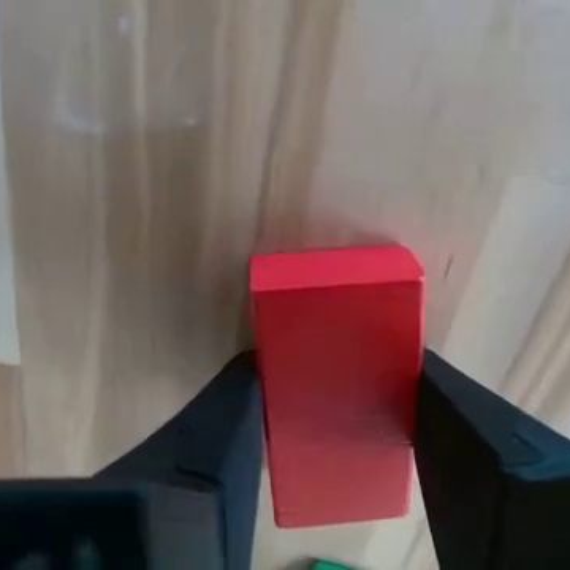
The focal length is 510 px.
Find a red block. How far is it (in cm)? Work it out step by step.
Location: (339, 298)
Opposite edges: (264, 392), (417, 379)
Size in the image = √((417 - 264)² + (392 - 379)²) = 154 px
Real size ≈ 2.8 cm
Distance from the camera = focal length × real size / size in the image = 510 × 2.8 / 154 = 9.3 cm
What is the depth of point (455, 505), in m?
0.075
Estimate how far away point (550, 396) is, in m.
0.116
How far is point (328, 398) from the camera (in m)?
0.093
